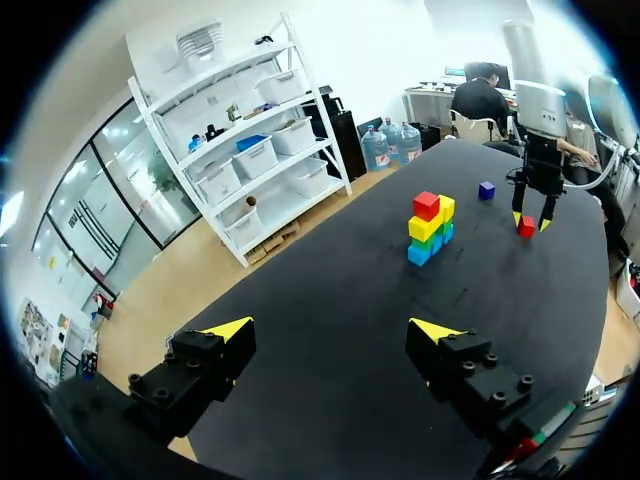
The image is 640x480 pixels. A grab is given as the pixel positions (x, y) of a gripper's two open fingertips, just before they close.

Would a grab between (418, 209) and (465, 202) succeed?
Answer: No

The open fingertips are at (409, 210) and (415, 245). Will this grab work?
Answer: No

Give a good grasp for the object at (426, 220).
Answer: [[407, 213], [458, 206]]

